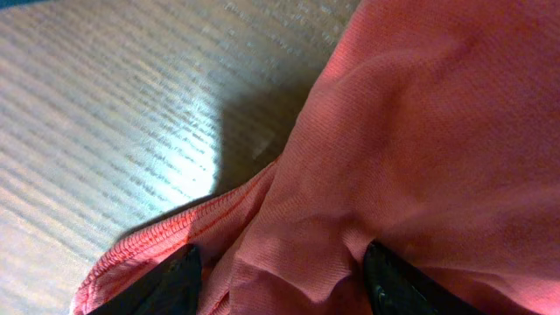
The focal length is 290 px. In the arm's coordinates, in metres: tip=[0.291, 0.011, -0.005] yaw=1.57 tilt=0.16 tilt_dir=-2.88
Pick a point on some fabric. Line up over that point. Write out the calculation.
Fabric: at (416, 166)
Going straight down, the gripper lands at: (279, 259)
Error right in the image ≈ 0.042 m
Error up in the image ≈ 0.033 m
Image right, in the arm's axes = (cos(yaw), sin(yaw)) = (cos(1.57), sin(1.57)) = (0.001, 1.000)
Image up, in the arm's axes = (-sin(yaw), cos(yaw)) = (-1.000, 0.001)
Move = error right × image right + error up × image up = 0.042 × (0.001, 1.000) + 0.033 × (-1.000, 0.001) = (-0.033, 0.042) m
Goal = tip + move = (0.291, 0.011) + (-0.033, 0.042) = (0.258, 0.053) m
Length of the move = √((-0.033)² + 0.042²) = 0.053 m
Lined up to begin with (within 0.02 m)? 0.053 ≥ 0.02, so no
